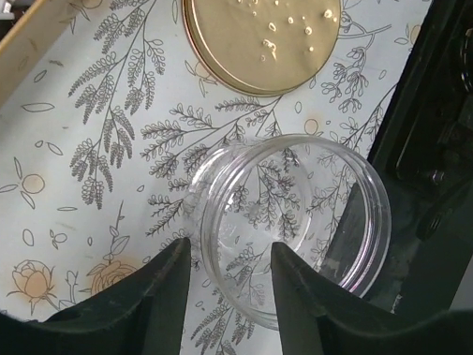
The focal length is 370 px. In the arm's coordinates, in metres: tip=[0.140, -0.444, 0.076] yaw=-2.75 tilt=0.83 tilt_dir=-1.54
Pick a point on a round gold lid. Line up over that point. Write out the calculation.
Round gold lid: pixel (264, 32)
Spot straight below the gripper: (201, 231)
Offset right in the image ≈ 0.031 m
Offset up in the image ≈ 0.100 m
Image right, in the arm's axes = (cos(yaw), sin(yaw)) = (cos(-2.75), sin(-2.75)) = (-0.924, -0.382)
Image up, in the arm's axes = (-sin(yaw), cos(yaw)) = (0.382, -0.924)
Move = offset right × image right + offset up × image up = 0.031 × (-0.924, -0.382) + 0.100 × (0.382, -0.924) = (0.010, -0.104) m
New position = tip + move = (0.140, -0.444) + (0.010, -0.104) = (0.150, -0.548) m
Distance to move = √(0.010² + (-0.104)²) = 0.104 m
Lined up to begin with (within 0.02 m)? 0.104 ≥ 0.02, so no
